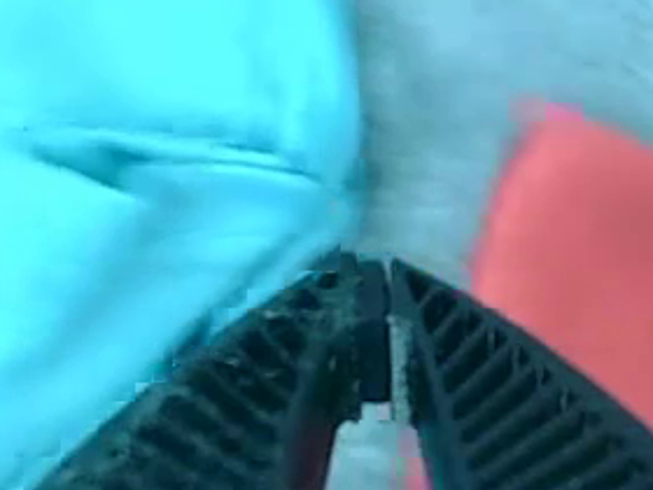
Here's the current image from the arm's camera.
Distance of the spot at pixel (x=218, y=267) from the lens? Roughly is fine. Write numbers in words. One hundred ninety-seven millimetres.
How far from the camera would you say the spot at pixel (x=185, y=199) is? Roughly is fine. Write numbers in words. One hundred ninety-one millimetres.
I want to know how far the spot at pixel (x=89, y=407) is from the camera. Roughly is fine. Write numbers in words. One hundred ninety-nine millimetres.
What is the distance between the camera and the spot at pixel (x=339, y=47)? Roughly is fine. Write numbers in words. One hundred ninety-six millimetres.
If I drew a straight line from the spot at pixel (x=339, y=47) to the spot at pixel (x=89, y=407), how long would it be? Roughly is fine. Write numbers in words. Seventy-eight millimetres.
